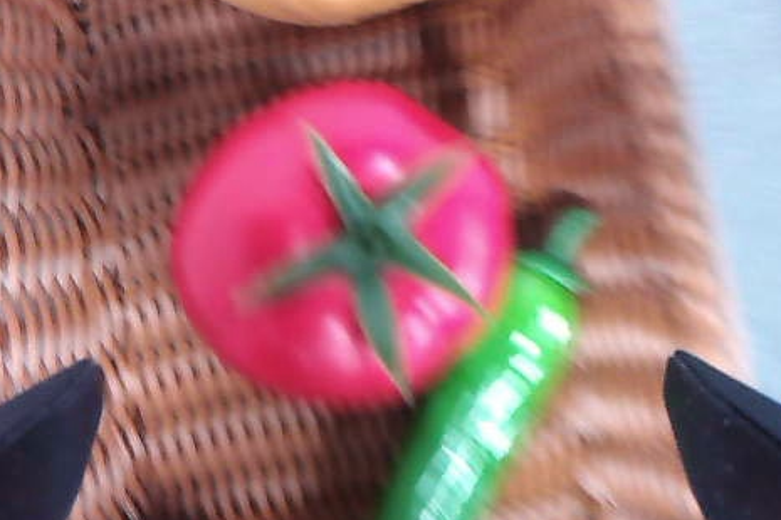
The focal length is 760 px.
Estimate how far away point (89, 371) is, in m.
0.119
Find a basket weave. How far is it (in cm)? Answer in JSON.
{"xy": [44, 74], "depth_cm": 22.3}
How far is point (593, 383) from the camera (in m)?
0.225
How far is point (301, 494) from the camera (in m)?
0.235
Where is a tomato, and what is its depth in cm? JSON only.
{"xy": [261, 217], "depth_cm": 16.9}
